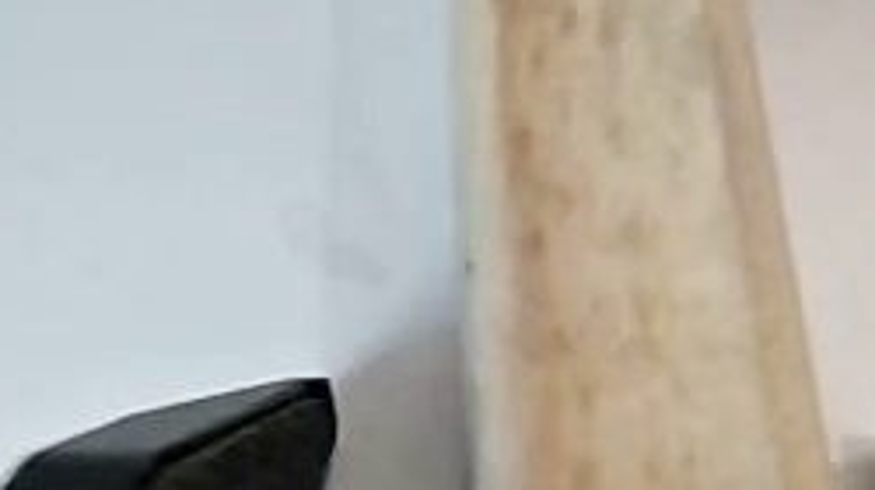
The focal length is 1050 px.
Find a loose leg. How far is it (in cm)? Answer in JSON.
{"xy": [631, 271], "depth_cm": 7.7}
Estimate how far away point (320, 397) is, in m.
0.091
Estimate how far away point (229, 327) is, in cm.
10.9
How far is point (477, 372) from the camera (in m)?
0.078
